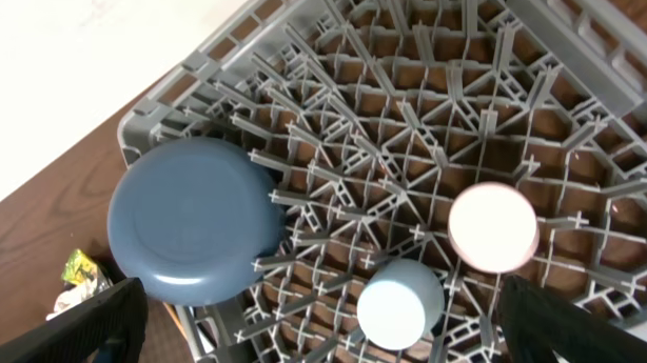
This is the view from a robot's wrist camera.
Which has more distance from the camera: the point at column 356, row 319 or the point at column 626, row 313? Reply in plain English.

Between the point at column 626, row 313 and the point at column 356, row 319, the object deeper in the scene is the point at column 356, row 319.

Depth of the point at column 564, row 307 from the viewer? Reply in plain English.

The z-distance from the camera to the point at column 564, row 307 is 7.0 cm.

need distance the point at column 564, row 307 to the point at column 210, row 12
Reply in plain English.

Taking depth into account, the point at column 564, row 307 and the point at column 210, row 12 are 53.8 cm apart.

